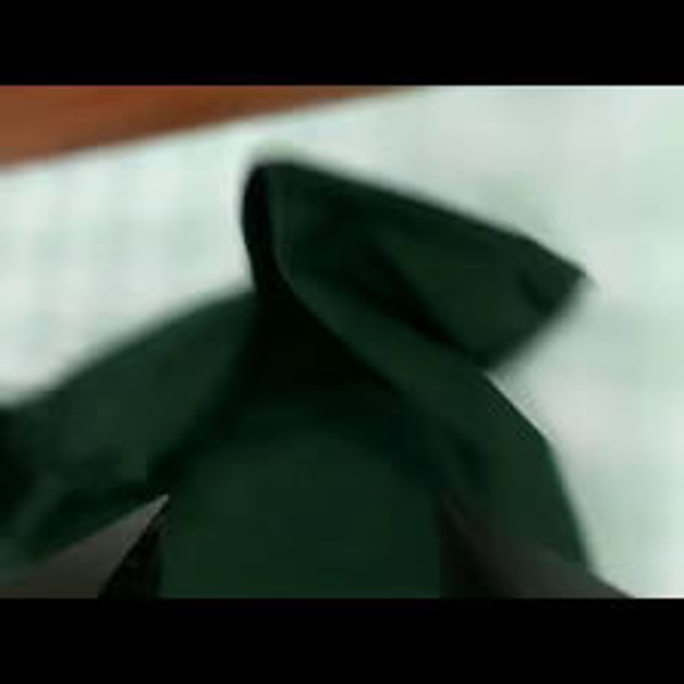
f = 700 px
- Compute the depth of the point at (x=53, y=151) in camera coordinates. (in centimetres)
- 57.1 centimetres or so.
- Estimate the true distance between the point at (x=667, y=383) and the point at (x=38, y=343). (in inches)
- approx 18.2 inches
